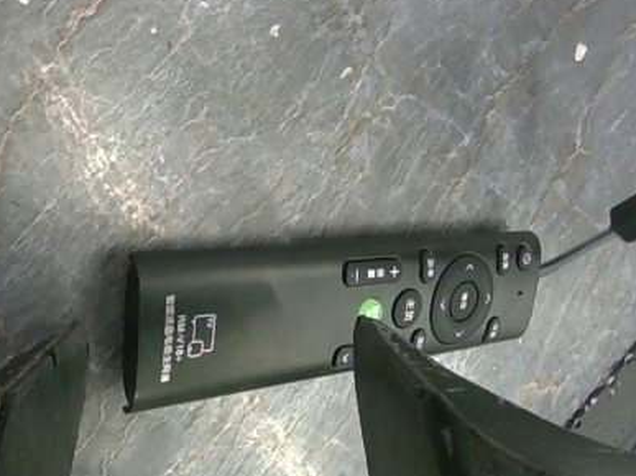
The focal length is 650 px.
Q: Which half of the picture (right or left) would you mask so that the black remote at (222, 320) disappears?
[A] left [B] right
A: [A]
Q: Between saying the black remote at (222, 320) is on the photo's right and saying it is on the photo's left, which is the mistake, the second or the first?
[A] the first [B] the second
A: [A]
